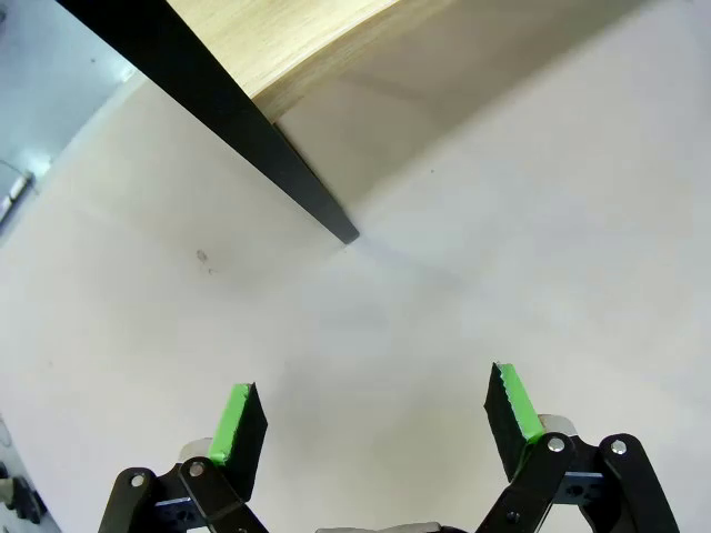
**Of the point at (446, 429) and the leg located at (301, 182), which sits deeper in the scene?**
The point at (446, 429).

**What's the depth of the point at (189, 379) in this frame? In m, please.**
0.235 meters.

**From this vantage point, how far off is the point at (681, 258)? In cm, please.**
21.1 centimeters.

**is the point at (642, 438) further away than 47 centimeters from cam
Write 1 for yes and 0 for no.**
0

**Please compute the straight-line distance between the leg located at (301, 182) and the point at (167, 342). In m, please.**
0.157 meters.

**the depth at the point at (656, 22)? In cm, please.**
22.2 centimeters.

